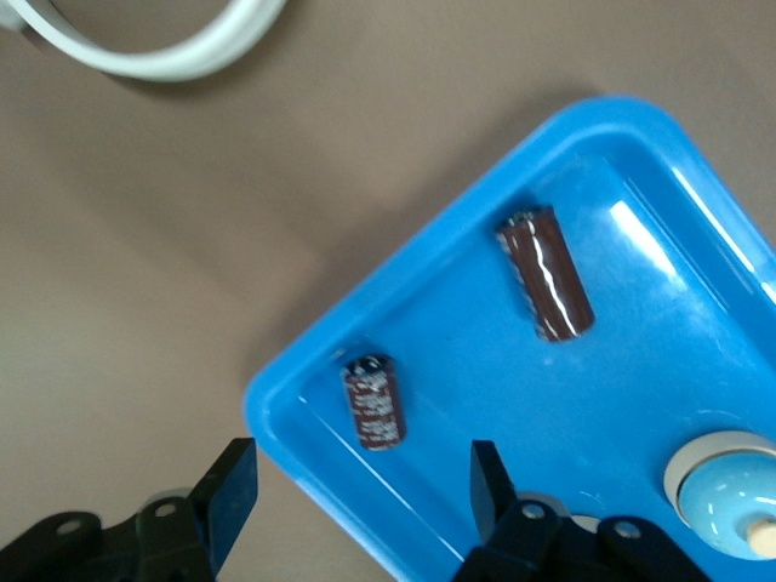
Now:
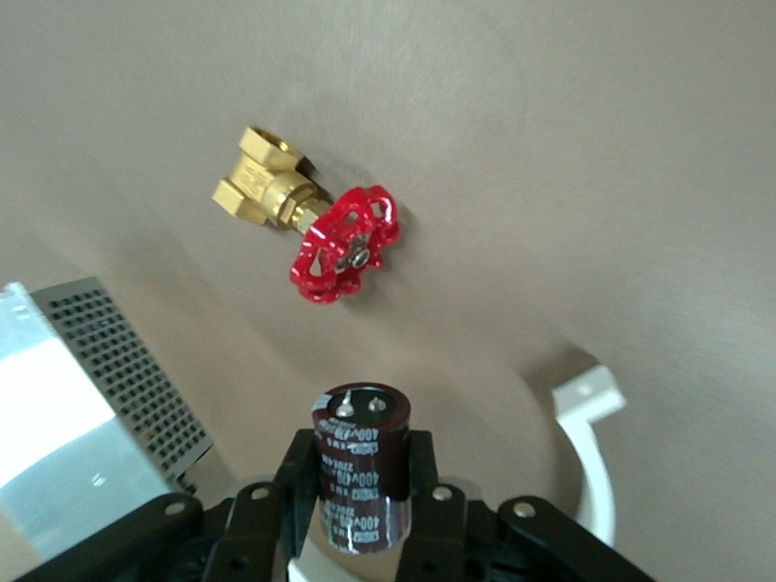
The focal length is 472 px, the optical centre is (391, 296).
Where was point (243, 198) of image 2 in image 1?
out of view
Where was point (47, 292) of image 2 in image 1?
out of view
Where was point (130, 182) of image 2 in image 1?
out of view
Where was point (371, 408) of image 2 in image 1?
moved
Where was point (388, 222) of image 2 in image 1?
out of view
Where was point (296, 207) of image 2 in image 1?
out of view
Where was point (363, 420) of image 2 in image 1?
moved
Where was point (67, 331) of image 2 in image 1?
out of view
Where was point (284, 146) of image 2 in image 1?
out of view
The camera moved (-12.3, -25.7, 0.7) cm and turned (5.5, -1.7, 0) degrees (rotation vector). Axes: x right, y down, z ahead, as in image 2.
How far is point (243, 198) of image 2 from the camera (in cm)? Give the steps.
Match in image 1: out of view, so can't triangulate
Depth by eye ≈ 18.8 cm
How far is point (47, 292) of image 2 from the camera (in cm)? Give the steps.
Match in image 1: out of view, so can't triangulate
Depth by eye ≈ 21.4 cm
